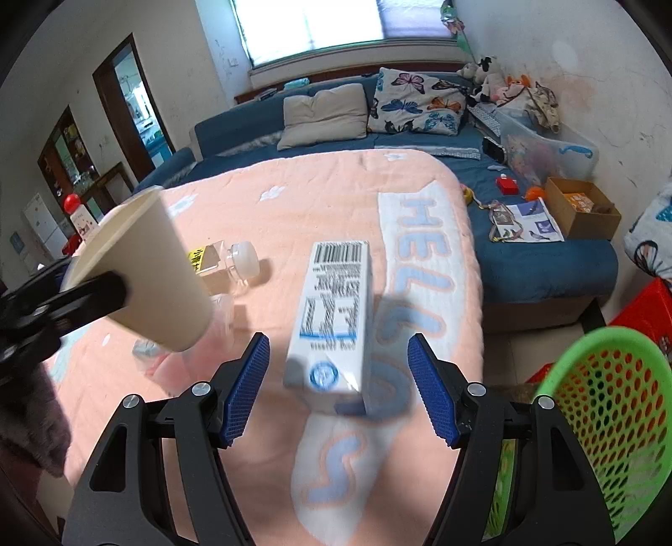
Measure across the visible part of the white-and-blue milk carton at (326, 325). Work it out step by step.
Actual span ≈ 4.1 cm
Endpoints: (295, 322), (367, 329)
Span in pixels = sqrt((367 - 295)^2 + (329 - 322)^2) = 72 px
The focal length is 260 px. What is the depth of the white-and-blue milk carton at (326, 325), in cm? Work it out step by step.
Depth = focal length * actual span / span in pixels = 260 * 4.1 / 72 = 14.8 cm
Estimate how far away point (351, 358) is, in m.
0.125
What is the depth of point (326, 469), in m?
0.135
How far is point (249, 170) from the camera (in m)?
0.506
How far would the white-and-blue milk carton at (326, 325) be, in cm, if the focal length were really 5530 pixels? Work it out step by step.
Depth = focal length * actual span / span in pixels = 5530 * 4.1 / 72 = 314.9 cm
